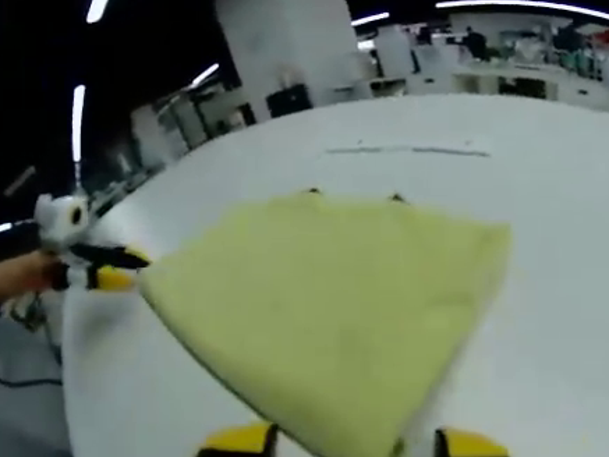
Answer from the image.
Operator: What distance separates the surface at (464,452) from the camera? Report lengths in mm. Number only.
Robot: 63
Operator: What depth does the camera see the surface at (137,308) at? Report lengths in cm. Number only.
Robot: 31.0
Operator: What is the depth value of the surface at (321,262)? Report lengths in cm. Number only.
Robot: 23.8
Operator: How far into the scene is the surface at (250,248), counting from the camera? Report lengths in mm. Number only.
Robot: 304
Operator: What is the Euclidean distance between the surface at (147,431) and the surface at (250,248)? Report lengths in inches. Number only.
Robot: 7.9
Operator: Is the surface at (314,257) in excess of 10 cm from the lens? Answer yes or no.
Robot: yes
